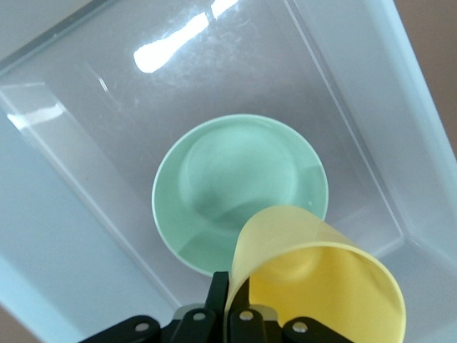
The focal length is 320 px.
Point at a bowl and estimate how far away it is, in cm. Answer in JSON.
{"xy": [232, 186], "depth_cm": 26.4}
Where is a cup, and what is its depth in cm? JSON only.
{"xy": [314, 290], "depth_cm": 20.2}
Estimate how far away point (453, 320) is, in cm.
22.0
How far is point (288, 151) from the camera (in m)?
0.258
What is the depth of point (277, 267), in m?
0.217
